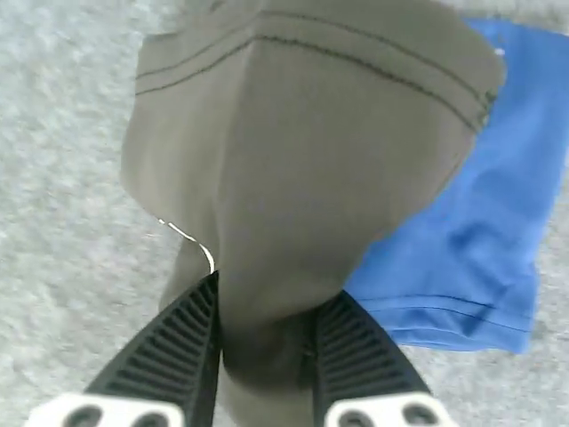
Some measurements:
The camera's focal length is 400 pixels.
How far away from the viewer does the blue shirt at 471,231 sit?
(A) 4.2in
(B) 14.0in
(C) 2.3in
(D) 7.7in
(D) 7.7in
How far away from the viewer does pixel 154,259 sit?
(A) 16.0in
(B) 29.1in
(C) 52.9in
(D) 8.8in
(D) 8.8in
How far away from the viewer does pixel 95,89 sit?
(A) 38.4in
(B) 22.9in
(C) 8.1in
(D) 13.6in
(C) 8.1in
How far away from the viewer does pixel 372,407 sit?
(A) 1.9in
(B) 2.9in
(B) 2.9in
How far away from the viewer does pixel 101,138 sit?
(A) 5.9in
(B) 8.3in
(B) 8.3in
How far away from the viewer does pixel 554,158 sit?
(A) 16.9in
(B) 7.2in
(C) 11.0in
(B) 7.2in
